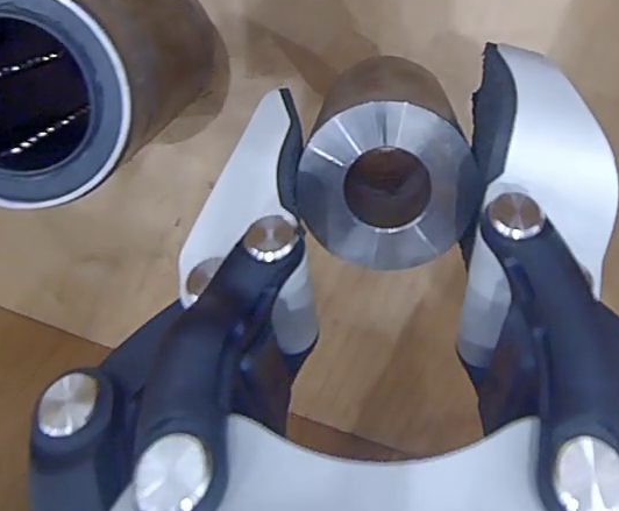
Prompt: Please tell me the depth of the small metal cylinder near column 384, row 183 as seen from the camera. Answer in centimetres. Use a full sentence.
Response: From the viewpoint of this photo, the small metal cylinder near column 384, row 183 is 10.9 cm away.

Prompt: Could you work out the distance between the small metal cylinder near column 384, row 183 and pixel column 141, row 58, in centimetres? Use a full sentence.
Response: A straight line from the small metal cylinder near column 384, row 183 to pixel column 141, row 58 would be 6.0 cm long.

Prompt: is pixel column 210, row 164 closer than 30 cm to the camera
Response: yes

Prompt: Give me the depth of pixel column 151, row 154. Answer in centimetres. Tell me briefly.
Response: Pixel column 151, row 154 is at a depth of 19.7 cm.

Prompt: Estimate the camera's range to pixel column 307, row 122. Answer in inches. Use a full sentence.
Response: Seen from the camera, pixel column 307, row 122 lies at a depth of 7.3 in.

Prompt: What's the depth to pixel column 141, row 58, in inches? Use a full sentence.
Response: The estimated depth of pixel column 141, row 58 from the camera is 4.8 in.

